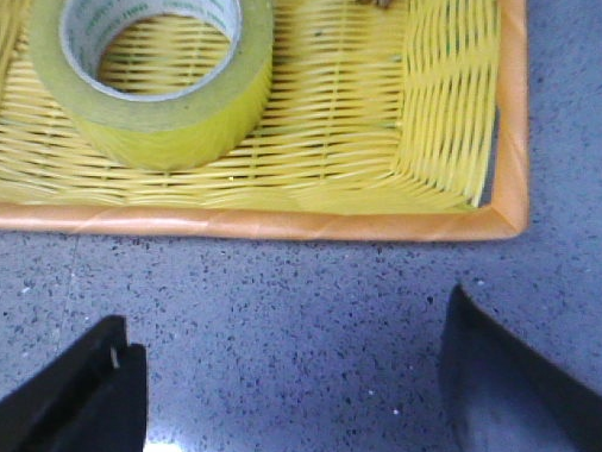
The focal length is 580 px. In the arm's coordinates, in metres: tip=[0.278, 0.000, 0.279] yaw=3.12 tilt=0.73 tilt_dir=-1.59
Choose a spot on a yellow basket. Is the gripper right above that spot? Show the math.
Yellow basket: at (394, 105)
Where the gripper would land: (293, 395)
Offset right in the image ≈ 0.058 m
Offset up in the image ≈ 0.143 m
Image right, in the arm's axes = (cos(yaw), sin(yaw)) = (cos(3.12), sin(3.12)) = (-1.000, 0.022)
Image up, in the arm's axes = (-sin(yaw), cos(yaw)) = (-0.022, -1.000)
Move = offset right · image right + offset up · image up = 0.058 · (-1.000, 0.022) + 0.143 · (-0.022, -1.000) = (-0.061, -0.142) m
Goal = tip + move = (0.278, 0.000) + (-0.061, -0.142) = (0.217, -0.142) m
Distance to move = √((-0.061)² + (-0.142)²) = 0.155 m
Lined up (within 0.02 m)? 0.155 ≥ 0.02, so no
